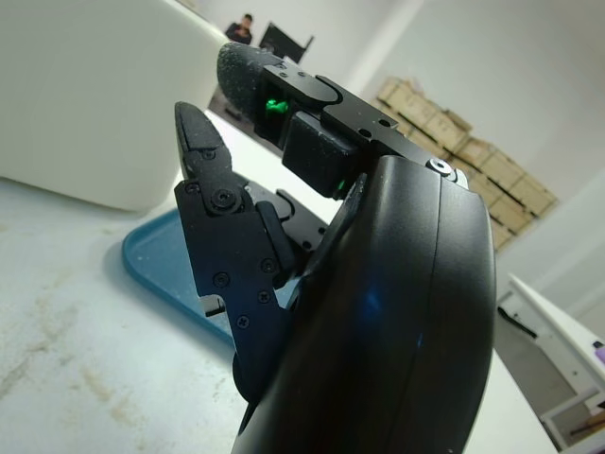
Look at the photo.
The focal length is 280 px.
Let me know the depth of the point at x=252, y=324.
0.2 ft.
Which would the camera see as farther away: the point at x=74, y=347 or the point at x=559, y=32?
My answer is the point at x=559, y=32.
What's the distance from my viewpoint to the point at x=444, y=92?
Its depth is about 10.5 ft.
How far does the point at x=514, y=312 lie from the point of view of this shot?
Around 11.4 ft.
Camera-wise, the point at x=149, y=341 or the point at x=337, y=47, which is closer?
The point at x=149, y=341, I think.
How far does the point at x=444, y=92 sit from the point at x=514, y=312?
Close to 9.2 ft.
